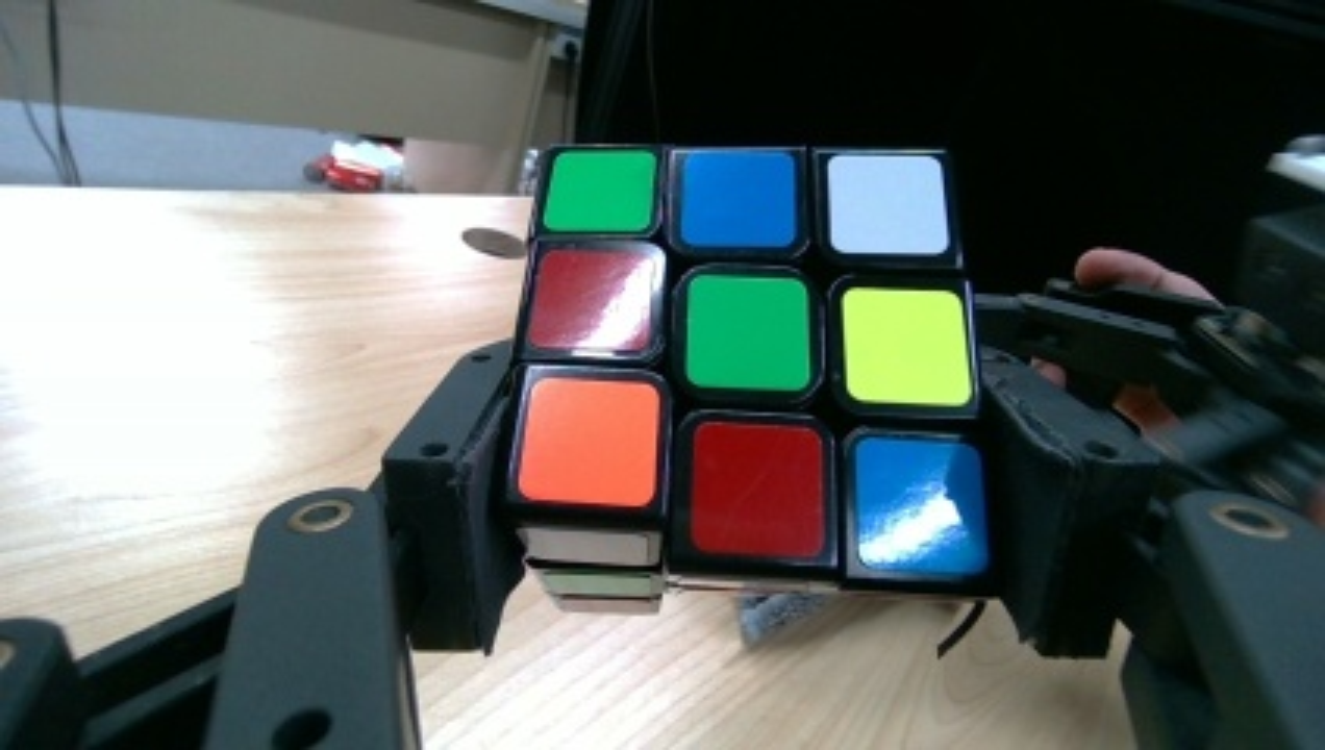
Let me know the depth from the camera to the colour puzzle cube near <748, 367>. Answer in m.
Depth: 0.088 m.
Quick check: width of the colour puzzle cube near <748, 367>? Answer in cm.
About 6.0 cm across.
